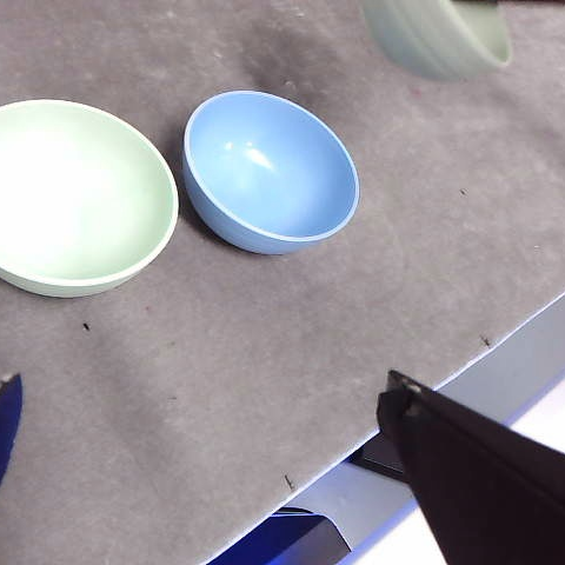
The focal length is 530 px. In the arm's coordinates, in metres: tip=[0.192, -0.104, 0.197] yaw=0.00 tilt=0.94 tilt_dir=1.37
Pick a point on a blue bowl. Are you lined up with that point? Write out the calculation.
Blue bowl: at (270, 175)
Where the gripper would land if lowered straight down: (107, 515)
Gap right in the image ≈ 0.110 m
Gap up in the image ≈ 0.266 m
Image right, in the arm's axes = (cos(yaw), sin(yaw)) = (cos(0.00), sin(0.00)) = (1.000, 0.000)
Image up, in the arm's axes = (-sin(yaw), cos(yaw)) = (0.000, 1.000)
Move = gap right × image right + gap up × image up = 0.110 × (1.000, 0.000) + 0.266 × (0.000, 1.000) = (0.110, 0.266) m
New position = tip + move = (0.192, -0.104) + (0.110, 0.266) = (0.302, 0.162) m
Distance to move = √(0.110² + 0.266²) = 0.288 m
Lined up (within 0.02 m)? 0.288 ≥ 0.02, so no
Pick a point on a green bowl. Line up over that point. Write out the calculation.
Green bowl: at (60, 194)
Where the gripper would land if lowered straight down: (107, 515)
Gap right in the image ≈ -0.054 m
Gap up in the image ≈ 0.207 m
Image right, in the arm's axes = (cos(yaw), sin(yaw)) = (cos(0.00), sin(0.00)) = (1.000, 0.000)
Image up, in the arm's axes = (-sin(yaw), cos(yaw)) = (0.000, 1.000)
Move = gap right × image right + gap up × image up = -0.054 × (1.000, 0.000) + 0.207 × (0.000, 1.000) = (-0.054, 0.207) m
New position = tip + move = (0.192, -0.104) + (-0.054, 0.207) = (0.138, 0.103) m
Distance to move = √((-0.054)² + 0.207²) = 0.214 m
Already lined up (within 0.02 m)? 0.214 ≥ 0.02, so no
